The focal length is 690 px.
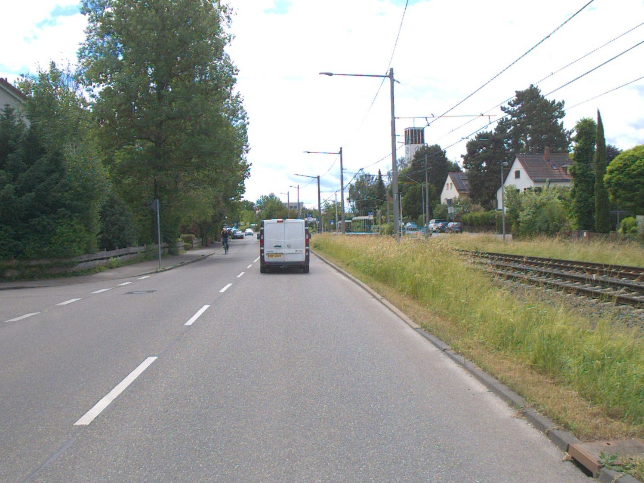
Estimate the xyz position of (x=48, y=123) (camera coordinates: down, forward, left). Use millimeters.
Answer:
(-4497, 27363, 10874)

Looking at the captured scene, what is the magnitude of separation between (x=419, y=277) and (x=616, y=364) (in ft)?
29.3

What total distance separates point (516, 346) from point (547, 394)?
7.17 feet

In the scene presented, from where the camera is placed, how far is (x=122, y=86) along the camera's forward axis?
38.3 meters

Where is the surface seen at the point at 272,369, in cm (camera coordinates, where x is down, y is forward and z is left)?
(137, 778, 55)

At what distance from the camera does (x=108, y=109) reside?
39222 mm

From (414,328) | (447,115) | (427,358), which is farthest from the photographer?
(447,115)

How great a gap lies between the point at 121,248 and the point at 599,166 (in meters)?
33.1

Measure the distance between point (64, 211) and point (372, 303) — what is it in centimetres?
1630

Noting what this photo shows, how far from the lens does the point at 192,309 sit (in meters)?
13.5

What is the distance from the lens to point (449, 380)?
7.24 m

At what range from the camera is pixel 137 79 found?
1461 inches

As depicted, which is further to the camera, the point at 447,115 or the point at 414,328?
the point at 447,115

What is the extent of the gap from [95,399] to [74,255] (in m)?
21.7

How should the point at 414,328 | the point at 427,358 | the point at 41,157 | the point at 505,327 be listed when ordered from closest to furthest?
the point at 427,358 → the point at 505,327 → the point at 414,328 → the point at 41,157

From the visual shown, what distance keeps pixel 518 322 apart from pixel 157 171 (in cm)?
3392

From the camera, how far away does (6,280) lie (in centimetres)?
2474

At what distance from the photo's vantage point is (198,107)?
38581 millimetres

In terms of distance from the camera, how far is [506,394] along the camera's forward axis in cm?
657

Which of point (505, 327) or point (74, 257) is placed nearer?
point (505, 327)

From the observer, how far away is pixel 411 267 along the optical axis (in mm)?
16705

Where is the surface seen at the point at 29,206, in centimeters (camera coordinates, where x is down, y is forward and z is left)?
(-124, 2560, 1092)

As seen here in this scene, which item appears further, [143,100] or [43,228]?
[143,100]
